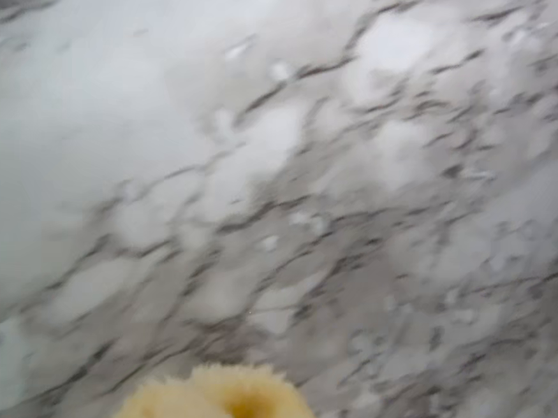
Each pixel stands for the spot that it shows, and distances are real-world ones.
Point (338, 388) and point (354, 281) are 27 millimetres apart.
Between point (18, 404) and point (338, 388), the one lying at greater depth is point (338, 388).
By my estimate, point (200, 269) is 100 millimetres from the camera.
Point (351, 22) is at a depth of 110 millimetres.
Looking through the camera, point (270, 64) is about 104 millimetres away.
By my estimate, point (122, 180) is 94 millimetres from the camera.
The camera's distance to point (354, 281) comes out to 113 millimetres.
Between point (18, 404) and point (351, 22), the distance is 115 millimetres.
